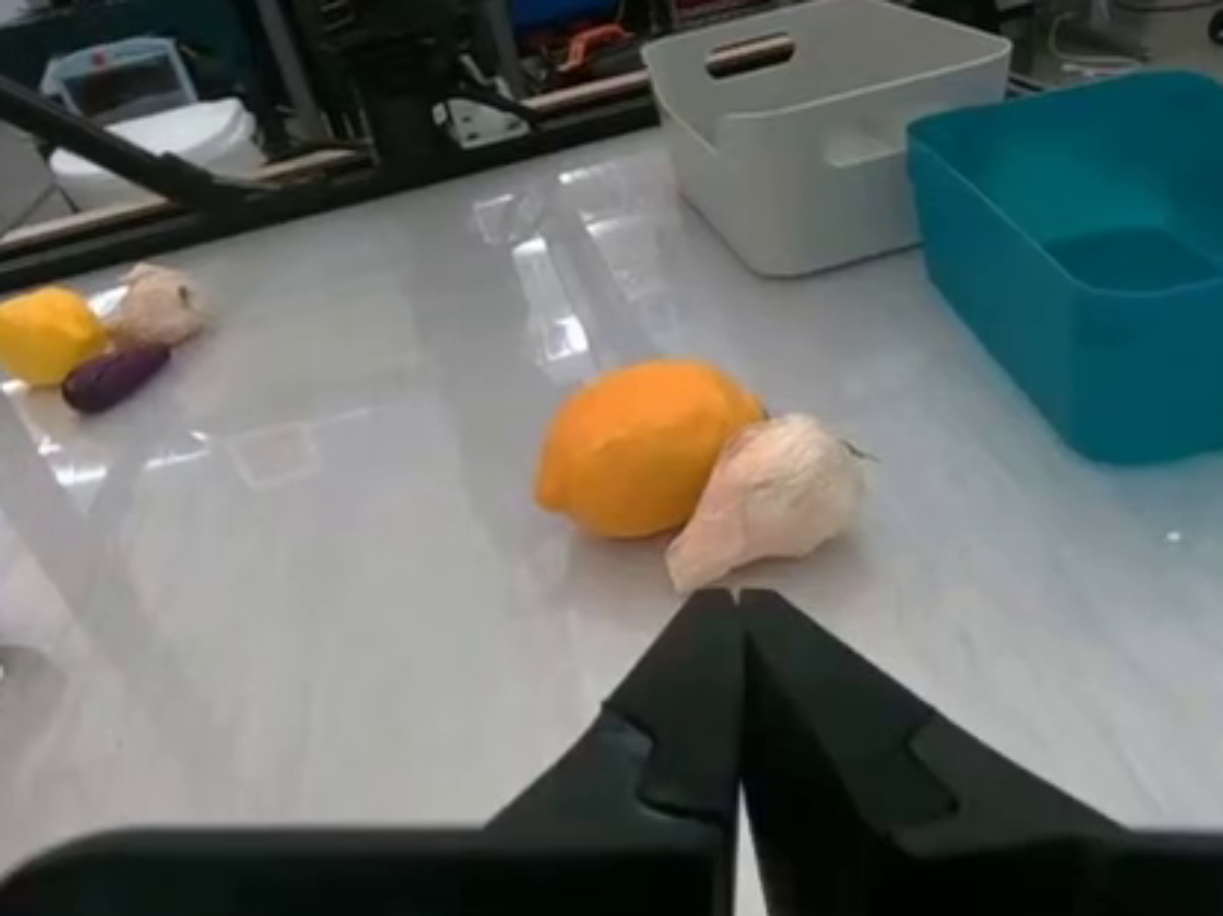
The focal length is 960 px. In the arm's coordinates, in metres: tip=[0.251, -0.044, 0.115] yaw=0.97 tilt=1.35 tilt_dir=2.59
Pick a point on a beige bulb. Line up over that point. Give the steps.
Beige bulb: pixel (782, 493)
Spot straight below the gripper: below the image
Error right in the image ~ 0.009 m
Error up in the image ~ 0.144 m
Image right, in the arm's axes = (cos(yaw), sin(yaw)) = (cos(0.97), sin(0.97)) = (0.565, 0.825)
Image up, in the arm's axes = (-sin(yaw), cos(yaw)) = (-0.825, 0.565)
Move = error right * image right + error up * image up = 0.009 * (0.565, 0.825) + 0.144 * (-0.825, 0.565) = (-0.114, 0.089) m
Target = tip + move = (0.251, -0.044) + (-0.114, 0.089) = (0.137, 0.045) m
Distance to move = sqrt((-0.114)**2 + 0.089**2) = 0.145 m
Lined up before moving (within 0.02 m)? 0.145 >= 0.02, so no
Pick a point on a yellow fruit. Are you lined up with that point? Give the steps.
Yellow fruit: pixel (643, 425)
Spot straight below the gripper: below the image
Error right in the image ~ -0.030 m
Error up in the image ~ 0.175 m
Image right, in the arm's axes = (cos(yaw), sin(yaw)) = (cos(0.97), sin(0.97)) = (0.565, 0.825)
Image up, in the arm's axes = (-sin(yaw), cos(yaw)) = (-0.825, 0.565)
Move = error right * image right + error up * image up = -0.030 * (0.565, 0.825) + 0.175 * (-0.825, 0.565) = (-0.161, 0.074) m
Target = tip + move = (0.251, -0.044) + (-0.161, 0.074) = (0.090, 0.030) m
Distance to move = sqrt((-0.161)**2 + 0.074**2) = 0.177 m
Lined up (within 0.02 m)? 0.177 >= 0.02, so no
